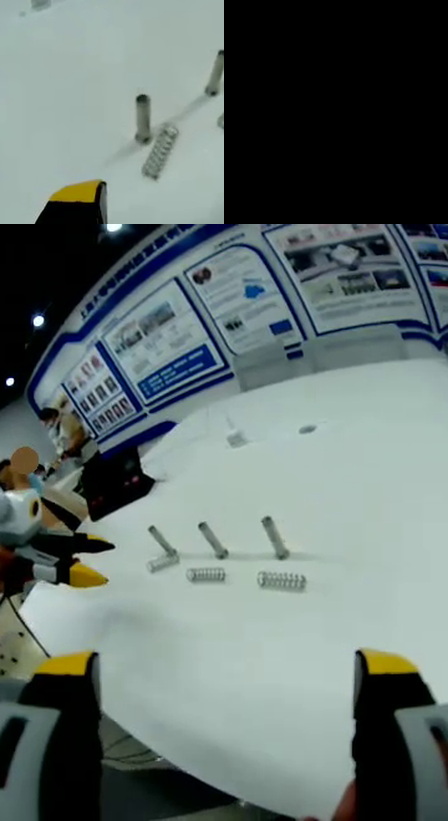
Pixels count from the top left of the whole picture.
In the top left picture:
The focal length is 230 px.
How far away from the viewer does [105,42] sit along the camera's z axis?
0.31m

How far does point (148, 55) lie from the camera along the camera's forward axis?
0.28 meters

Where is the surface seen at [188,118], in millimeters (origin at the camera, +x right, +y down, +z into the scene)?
(77, 7, 222)

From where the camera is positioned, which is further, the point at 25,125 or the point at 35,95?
the point at 35,95

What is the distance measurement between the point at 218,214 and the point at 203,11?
1.099 feet

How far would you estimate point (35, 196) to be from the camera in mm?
192

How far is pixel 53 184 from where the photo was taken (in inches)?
7.80

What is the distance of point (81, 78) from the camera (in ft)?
0.89

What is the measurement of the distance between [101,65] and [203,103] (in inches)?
5.22

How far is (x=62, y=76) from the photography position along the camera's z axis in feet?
0.91

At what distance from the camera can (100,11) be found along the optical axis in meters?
0.37

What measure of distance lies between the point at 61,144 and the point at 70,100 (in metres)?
0.05

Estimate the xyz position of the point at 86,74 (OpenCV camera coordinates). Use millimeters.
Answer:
(-32, -45, 276)

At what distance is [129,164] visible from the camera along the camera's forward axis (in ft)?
0.66

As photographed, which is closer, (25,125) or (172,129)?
(172,129)

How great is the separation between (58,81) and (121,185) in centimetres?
14.6
